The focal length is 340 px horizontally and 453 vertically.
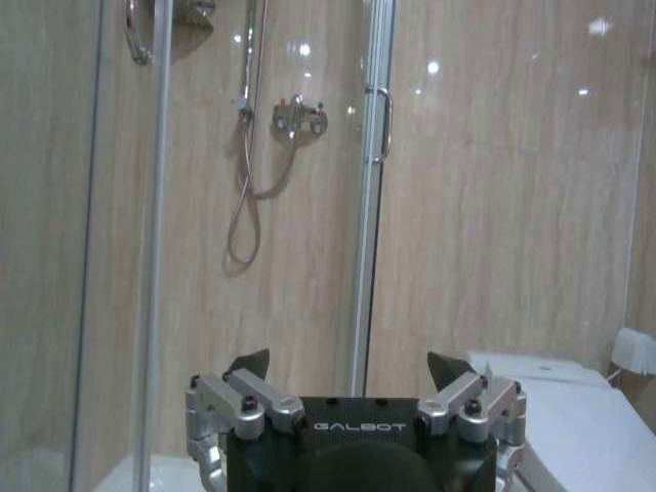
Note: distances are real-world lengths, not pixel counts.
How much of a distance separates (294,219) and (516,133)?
92.6 cm

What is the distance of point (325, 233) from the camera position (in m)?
1.286

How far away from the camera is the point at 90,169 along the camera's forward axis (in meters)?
0.469

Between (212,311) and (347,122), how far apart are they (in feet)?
2.472

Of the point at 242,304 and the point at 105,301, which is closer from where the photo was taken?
the point at 105,301

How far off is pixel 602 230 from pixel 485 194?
0.500 meters

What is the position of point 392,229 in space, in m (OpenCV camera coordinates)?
(0.219, -0.060, 1.307)

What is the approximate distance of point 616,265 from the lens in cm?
135.0

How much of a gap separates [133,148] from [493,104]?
1371 millimetres

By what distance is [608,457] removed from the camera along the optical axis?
81.3cm

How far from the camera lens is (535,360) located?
1173 millimetres

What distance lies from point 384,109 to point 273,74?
1.931 ft

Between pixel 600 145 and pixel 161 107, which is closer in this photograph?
pixel 161 107

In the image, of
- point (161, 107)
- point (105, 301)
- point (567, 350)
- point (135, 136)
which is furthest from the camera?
point (567, 350)

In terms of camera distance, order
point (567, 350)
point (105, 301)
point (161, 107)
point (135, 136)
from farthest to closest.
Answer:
point (567, 350) → point (135, 136) → point (105, 301) → point (161, 107)

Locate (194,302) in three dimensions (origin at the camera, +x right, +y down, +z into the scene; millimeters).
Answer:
(-540, 153, 1251)

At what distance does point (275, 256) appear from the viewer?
1274 mm

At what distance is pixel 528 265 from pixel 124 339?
1549mm

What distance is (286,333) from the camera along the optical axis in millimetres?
1270

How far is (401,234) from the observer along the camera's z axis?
1309mm

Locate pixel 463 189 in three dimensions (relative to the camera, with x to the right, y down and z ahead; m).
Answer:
(0.509, -0.180, 1.325)

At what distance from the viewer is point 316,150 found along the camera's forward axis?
4.235 feet

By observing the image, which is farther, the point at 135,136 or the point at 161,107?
the point at 135,136
